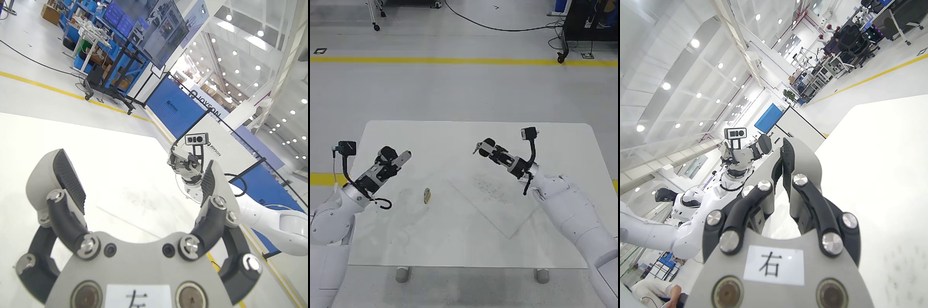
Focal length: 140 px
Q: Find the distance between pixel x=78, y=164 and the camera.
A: 37.7 centimetres
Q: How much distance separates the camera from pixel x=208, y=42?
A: 531.1 centimetres
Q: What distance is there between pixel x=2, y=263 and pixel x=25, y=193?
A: 11.8 centimetres
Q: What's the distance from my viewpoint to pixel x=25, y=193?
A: 24.2 centimetres
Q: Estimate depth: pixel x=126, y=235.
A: 34.7 centimetres
